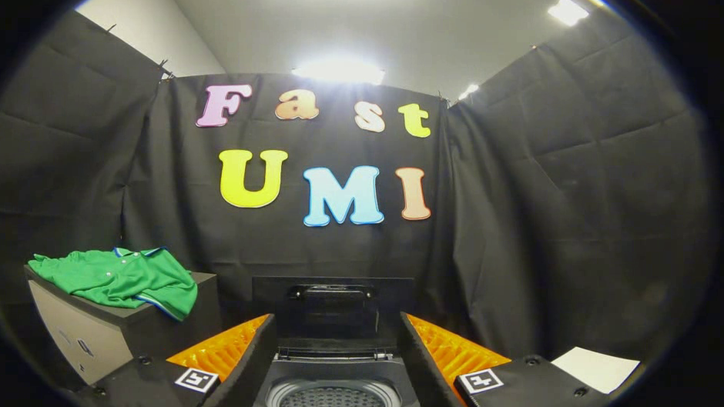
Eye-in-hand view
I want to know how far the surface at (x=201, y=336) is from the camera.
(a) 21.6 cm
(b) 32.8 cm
(b) 32.8 cm
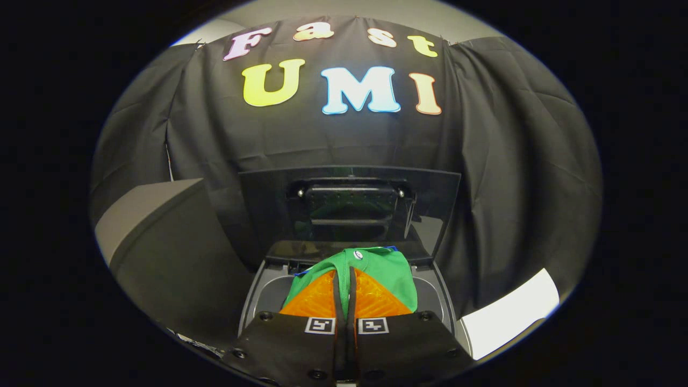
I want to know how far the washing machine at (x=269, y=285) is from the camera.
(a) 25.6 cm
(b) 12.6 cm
(a) 25.6 cm
